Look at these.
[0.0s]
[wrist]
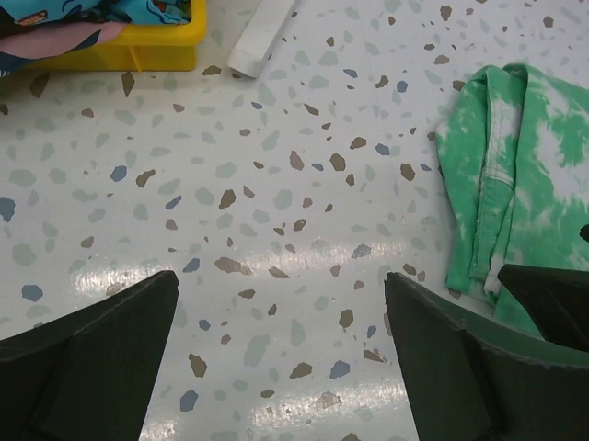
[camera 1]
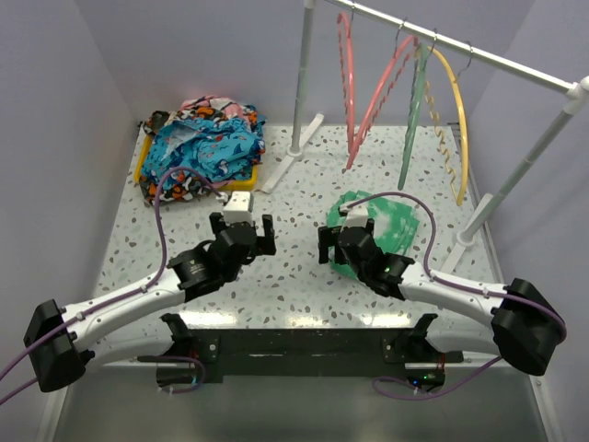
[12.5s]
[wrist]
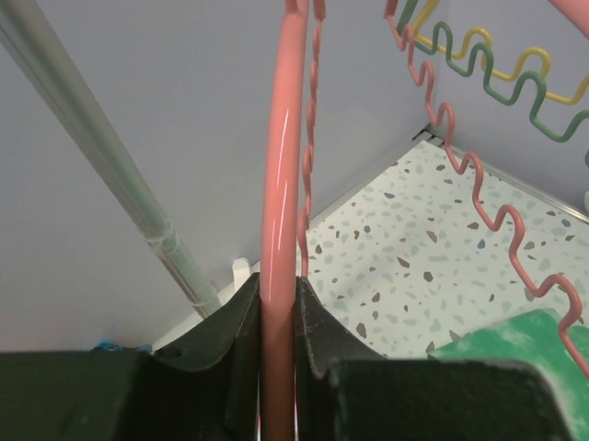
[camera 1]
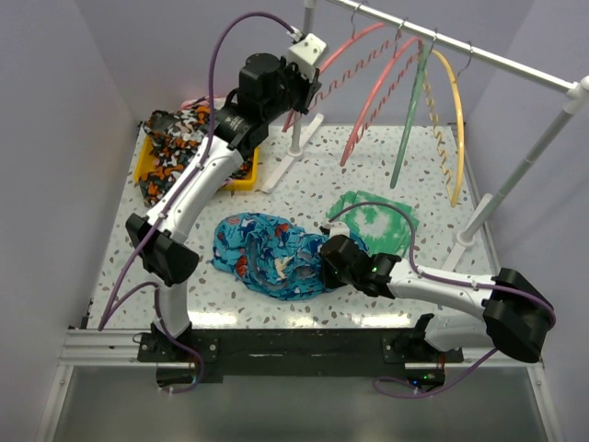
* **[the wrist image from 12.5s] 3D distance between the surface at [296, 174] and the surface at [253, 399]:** 7.4 cm.
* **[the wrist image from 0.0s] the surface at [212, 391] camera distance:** 27.6 cm.
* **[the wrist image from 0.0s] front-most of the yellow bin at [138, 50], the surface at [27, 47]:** The surface at [27, 47].
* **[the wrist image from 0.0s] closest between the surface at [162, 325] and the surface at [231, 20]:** The surface at [162, 325].
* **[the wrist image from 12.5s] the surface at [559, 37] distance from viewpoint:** 51.6 cm.
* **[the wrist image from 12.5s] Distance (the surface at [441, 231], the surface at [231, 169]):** 37.6 cm.
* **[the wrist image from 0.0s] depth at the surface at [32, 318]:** 27.0 cm.
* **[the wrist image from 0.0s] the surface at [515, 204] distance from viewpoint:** 31.8 cm.
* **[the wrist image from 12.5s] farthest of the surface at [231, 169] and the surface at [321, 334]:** The surface at [231, 169].
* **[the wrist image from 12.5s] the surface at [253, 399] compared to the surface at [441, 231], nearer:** The surface at [253, 399].
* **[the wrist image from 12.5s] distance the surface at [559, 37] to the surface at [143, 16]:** 56.1 cm.
